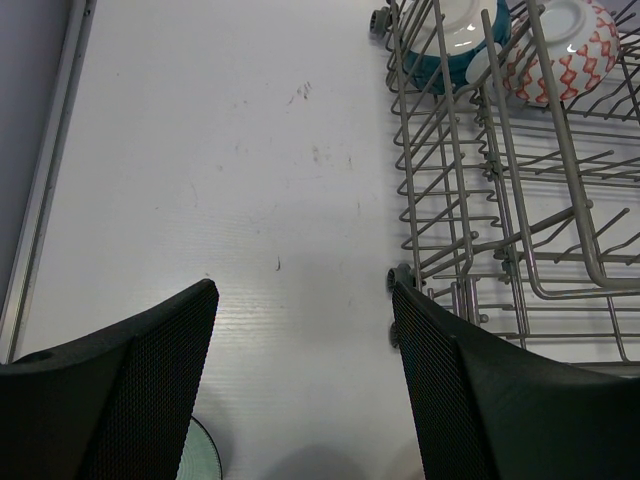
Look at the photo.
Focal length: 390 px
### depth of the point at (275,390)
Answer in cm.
35.6 cm from the camera.

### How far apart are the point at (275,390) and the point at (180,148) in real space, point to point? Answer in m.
About 0.266 m, straight-line.

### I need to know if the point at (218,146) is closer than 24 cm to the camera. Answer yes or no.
no

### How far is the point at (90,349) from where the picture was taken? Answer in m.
Looks like 0.080 m.

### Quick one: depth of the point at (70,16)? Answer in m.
I'd estimate 0.469 m.

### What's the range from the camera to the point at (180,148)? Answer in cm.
41.7 cm from the camera.

